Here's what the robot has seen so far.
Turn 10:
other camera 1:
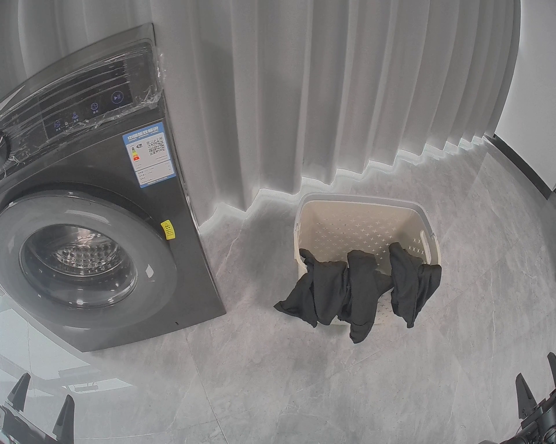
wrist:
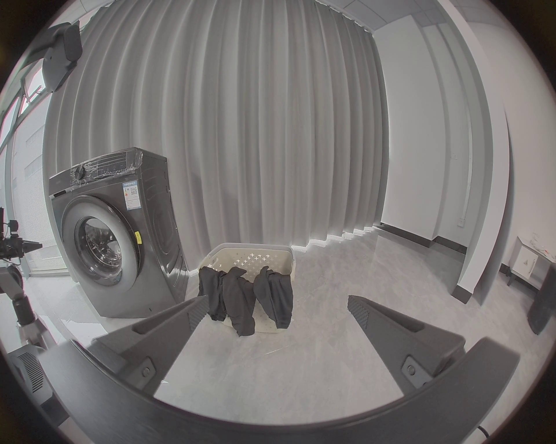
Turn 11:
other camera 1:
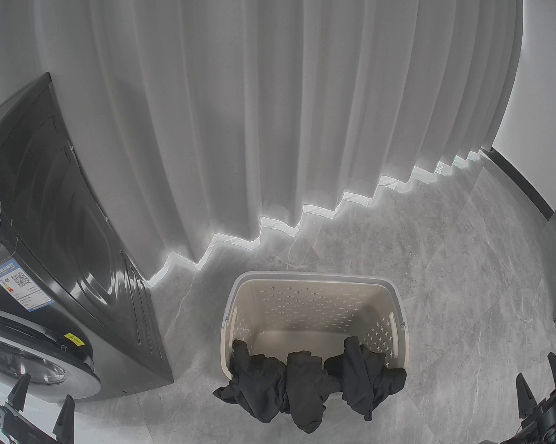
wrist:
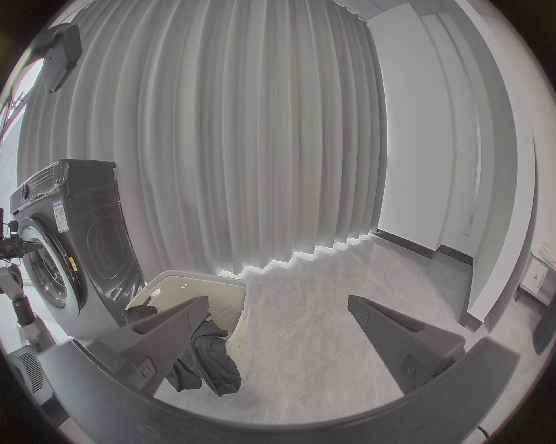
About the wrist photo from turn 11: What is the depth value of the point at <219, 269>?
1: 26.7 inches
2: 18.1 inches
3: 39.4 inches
3

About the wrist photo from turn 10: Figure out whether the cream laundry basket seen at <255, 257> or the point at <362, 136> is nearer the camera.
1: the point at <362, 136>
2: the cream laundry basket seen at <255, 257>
2

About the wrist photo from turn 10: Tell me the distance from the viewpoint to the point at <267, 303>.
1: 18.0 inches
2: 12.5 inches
1

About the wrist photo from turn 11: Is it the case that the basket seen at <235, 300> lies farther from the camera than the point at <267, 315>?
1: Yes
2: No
2

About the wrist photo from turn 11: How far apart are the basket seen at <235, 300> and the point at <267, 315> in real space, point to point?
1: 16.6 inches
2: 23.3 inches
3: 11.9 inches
3

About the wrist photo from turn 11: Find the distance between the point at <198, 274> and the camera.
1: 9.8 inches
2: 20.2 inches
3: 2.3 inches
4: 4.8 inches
2

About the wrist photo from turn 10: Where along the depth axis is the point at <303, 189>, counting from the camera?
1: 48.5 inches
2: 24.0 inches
1

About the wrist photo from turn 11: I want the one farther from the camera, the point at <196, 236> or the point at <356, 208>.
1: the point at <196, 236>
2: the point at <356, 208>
2

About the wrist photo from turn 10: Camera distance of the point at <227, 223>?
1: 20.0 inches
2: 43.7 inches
2

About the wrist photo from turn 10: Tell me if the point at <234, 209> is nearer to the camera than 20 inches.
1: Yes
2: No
2

